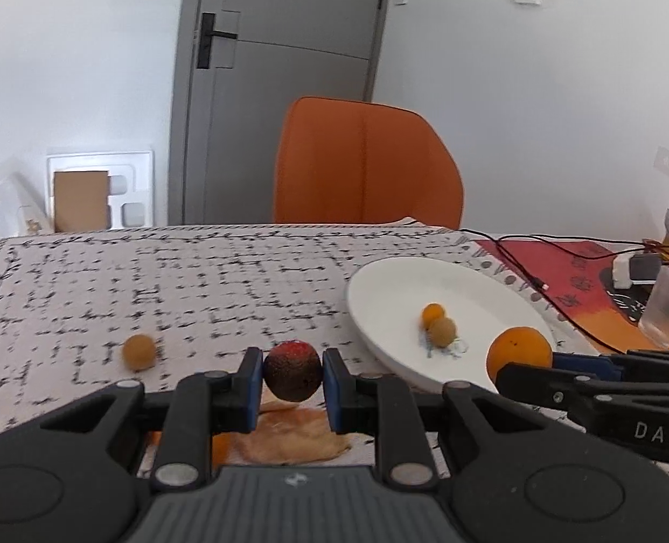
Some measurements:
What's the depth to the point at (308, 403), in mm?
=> 275 millimetres
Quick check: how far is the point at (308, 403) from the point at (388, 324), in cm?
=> 12.2 centimetres
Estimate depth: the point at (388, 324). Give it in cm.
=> 36.6 centimetres
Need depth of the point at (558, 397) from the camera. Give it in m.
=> 0.153 metres
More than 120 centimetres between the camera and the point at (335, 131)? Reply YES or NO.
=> NO
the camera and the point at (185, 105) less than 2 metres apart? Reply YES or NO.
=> YES
